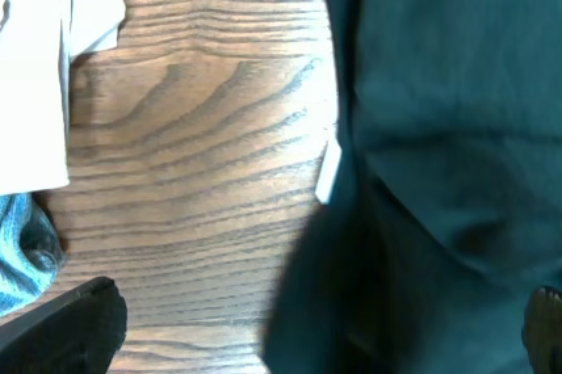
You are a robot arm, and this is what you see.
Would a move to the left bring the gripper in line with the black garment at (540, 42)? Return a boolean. false
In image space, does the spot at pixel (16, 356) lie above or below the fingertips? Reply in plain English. In the image, the spot at pixel (16, 356) is below the fingertips.
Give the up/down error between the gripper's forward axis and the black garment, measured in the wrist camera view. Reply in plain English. In the gripper frame, the vertical correction needed to align with the black garment is 3.2 centimetres up.
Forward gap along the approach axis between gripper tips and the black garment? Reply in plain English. Depth-wise, along the approach, the black garment lies in front of the fingers by 12.2 centimetres.
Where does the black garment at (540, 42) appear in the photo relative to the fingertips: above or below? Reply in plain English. The black garment at (540, 42) appears above the fingertips in the photo.
